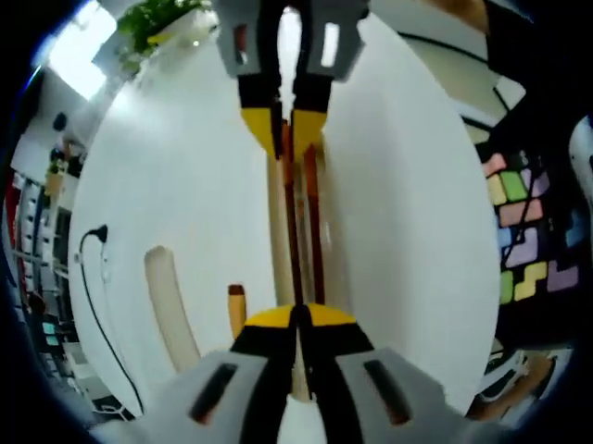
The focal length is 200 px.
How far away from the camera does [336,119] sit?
0.180m

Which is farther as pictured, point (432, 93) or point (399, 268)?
point (432, 93)

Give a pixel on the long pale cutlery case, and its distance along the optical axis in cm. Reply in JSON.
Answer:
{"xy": [277, 231], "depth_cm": 16.3}

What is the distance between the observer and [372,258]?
14.5 cm

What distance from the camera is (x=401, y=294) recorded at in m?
0.134

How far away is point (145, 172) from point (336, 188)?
288 mm

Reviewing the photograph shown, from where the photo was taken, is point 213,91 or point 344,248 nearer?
point 344,248

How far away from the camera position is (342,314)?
0.287 ft

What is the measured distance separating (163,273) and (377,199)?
242 millimetres

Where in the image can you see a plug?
[101,233]

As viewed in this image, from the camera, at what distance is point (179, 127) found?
9.11 inches

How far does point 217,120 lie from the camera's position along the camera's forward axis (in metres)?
0.213

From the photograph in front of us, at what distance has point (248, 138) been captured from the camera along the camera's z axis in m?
0.195

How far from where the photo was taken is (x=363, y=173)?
162 millimetres

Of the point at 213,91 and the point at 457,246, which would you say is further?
the point at 213,91

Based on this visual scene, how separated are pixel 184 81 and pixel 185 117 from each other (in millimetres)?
151

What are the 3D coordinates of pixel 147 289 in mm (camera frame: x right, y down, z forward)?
(-200, 91, 180)

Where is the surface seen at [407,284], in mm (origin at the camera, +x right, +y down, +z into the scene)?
(86, 53, 135)

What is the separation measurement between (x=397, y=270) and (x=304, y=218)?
0.088 metres
